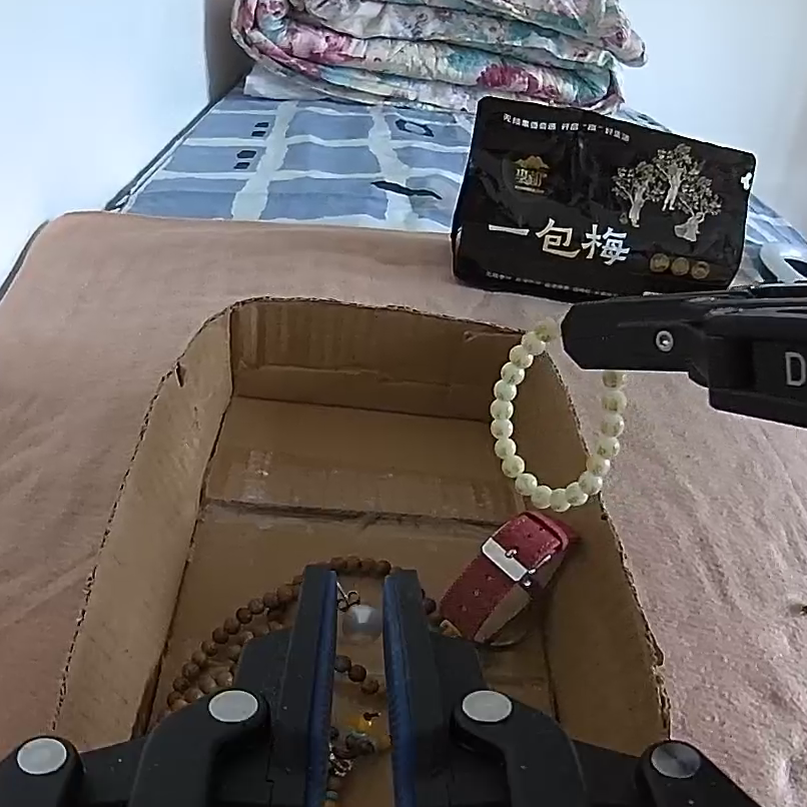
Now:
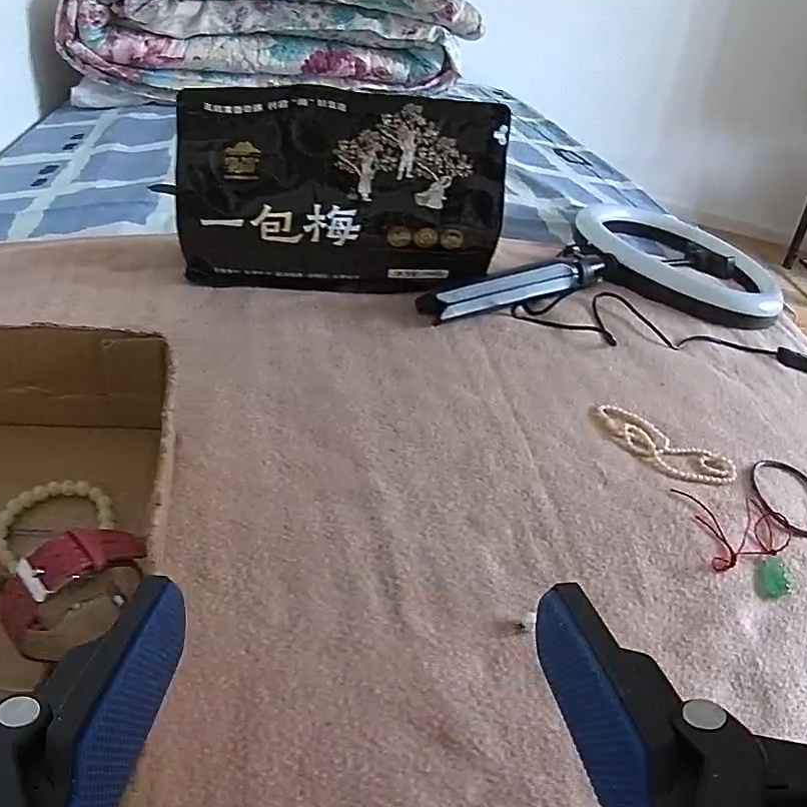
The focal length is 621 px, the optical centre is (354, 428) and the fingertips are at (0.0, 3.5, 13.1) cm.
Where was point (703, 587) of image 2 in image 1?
out of view
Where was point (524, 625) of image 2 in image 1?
out of view
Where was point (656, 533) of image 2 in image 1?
out of view
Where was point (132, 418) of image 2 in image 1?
[459, 409]
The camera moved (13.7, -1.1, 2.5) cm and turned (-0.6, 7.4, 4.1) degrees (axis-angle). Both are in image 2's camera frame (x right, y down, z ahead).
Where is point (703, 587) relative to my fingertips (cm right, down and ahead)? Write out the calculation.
Same point in image 1: out of view, so can't triangulate
Estimated depth ~ 28.1 cm
Right of the camera ~ 18.3 cm
Down from the camera ~ 8.3 cm
Offset = (right, down, depth) - fingertips = (18.3, 8.3, 28.1) - (0.0, 3.5, 13.1) = (18.3, 4.8, 15.0) cm
Between the fingers? no
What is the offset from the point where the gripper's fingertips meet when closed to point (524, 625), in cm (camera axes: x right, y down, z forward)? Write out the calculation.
Same point in image 1: out of view, so can't triangulate
Estimated depth ~ 25.8 cm
Right of the camera ~ 7.5 cm
Down from the camera ~ 8.7 cm
Offset = (right, down, depth) - fingertips = (7.5, 8.7, 25.8) - (0.0, 3.5, 13.1) = (7.5, 5.2, 12.7) cm
Between the fingers? no
